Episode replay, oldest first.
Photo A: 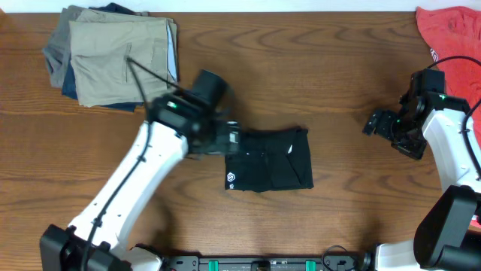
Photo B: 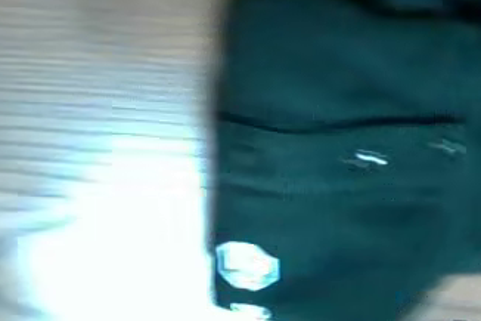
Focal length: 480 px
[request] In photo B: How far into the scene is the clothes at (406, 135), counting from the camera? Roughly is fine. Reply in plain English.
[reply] About 20 centimetres.
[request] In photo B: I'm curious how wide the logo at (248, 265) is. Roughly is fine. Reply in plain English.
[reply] About 3 centimetres.
